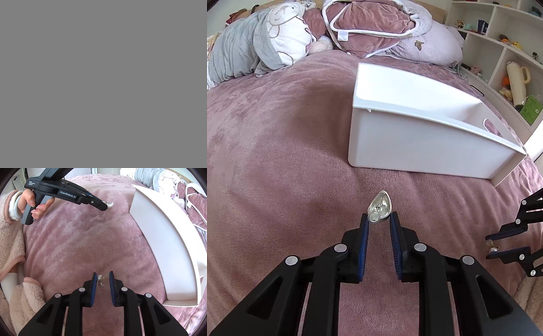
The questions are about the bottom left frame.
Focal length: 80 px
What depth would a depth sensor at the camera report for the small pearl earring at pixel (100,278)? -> 14.2 cm
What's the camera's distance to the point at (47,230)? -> 17.2 cm
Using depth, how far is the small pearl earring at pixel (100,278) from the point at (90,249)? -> 6.4 cm
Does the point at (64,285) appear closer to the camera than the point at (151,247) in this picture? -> yep
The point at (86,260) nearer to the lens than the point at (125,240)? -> yep
